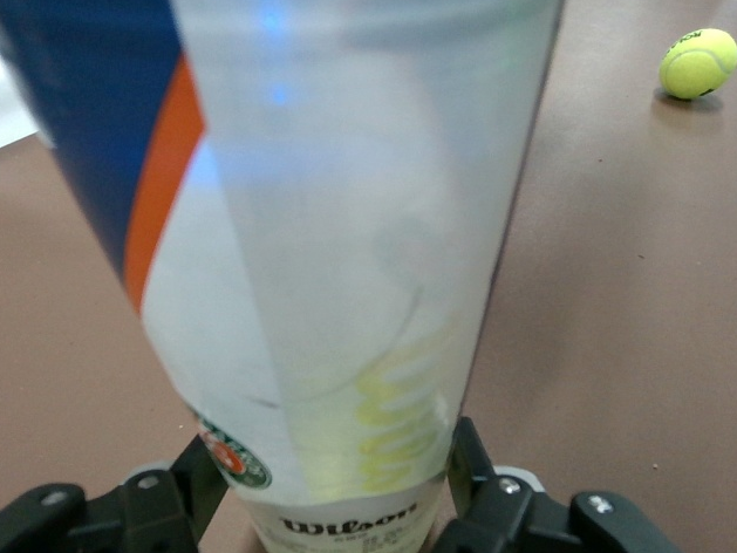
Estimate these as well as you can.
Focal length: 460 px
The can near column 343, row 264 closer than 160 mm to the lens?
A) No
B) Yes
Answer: B)
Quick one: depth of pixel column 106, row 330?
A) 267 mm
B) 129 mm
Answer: A)
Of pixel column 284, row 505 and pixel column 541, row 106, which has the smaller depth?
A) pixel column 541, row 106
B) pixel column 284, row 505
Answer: B)
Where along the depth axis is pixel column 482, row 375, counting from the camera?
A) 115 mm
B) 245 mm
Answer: B)
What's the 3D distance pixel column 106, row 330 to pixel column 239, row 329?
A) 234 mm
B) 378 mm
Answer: A)
